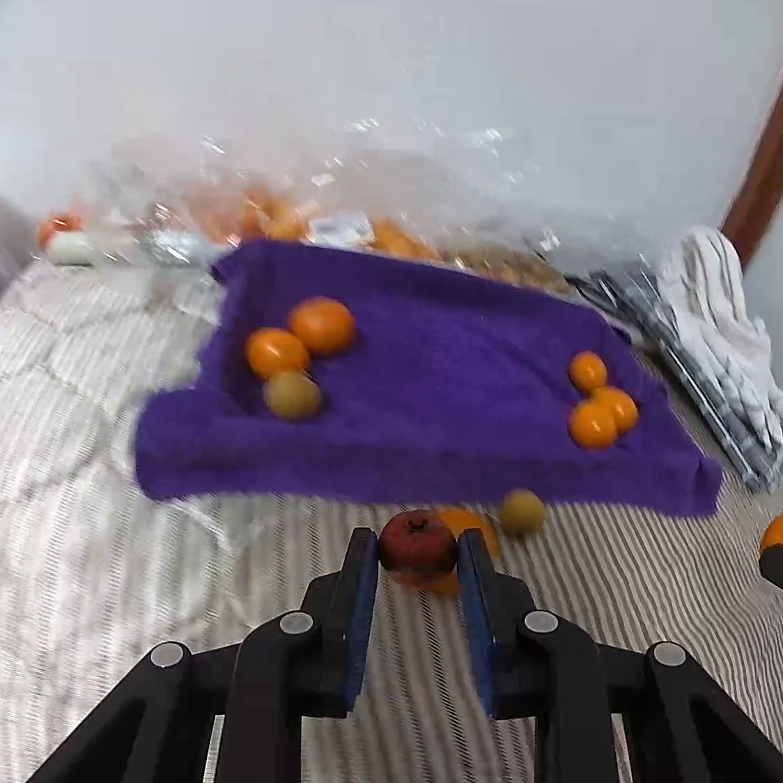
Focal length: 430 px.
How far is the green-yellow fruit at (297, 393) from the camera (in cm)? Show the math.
Real size ≈ 3.0 cm
Edges: (265, 402), (318, 389)
Size in pixels = √((318 − 265)² + (402 − 389)²) = 55 px
Depth = focal length × real size ÷ size in pixels = 430 × 3.0 ÷ 55 = 23.5 cm
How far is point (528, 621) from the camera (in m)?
0.075
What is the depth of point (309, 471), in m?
0.195
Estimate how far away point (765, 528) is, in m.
0.305
